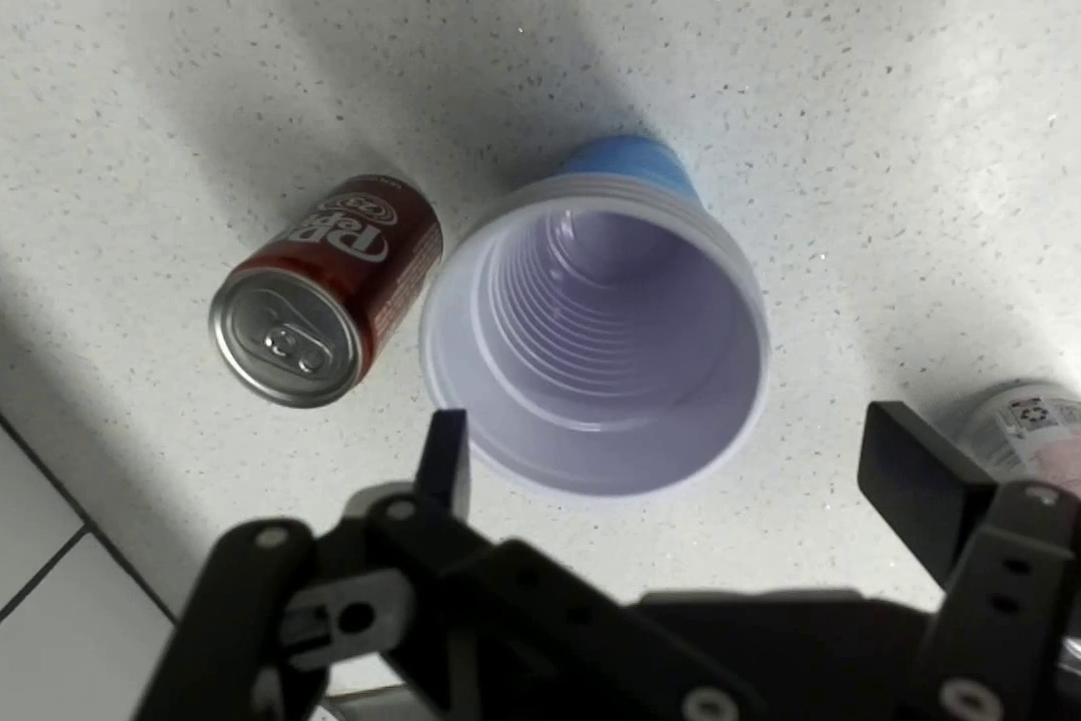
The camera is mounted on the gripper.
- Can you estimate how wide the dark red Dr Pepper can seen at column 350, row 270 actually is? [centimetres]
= 5.4
